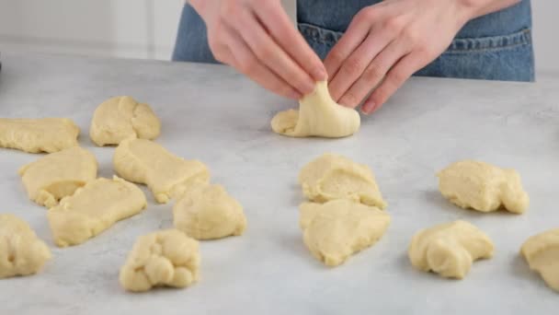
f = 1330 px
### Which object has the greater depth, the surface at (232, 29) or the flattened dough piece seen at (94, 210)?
the surface at (232, 29)

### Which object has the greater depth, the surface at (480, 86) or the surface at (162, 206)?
the surface at (480, 86)

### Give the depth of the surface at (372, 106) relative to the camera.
~1.45 m

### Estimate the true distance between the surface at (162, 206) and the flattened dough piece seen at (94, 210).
~0.07 m

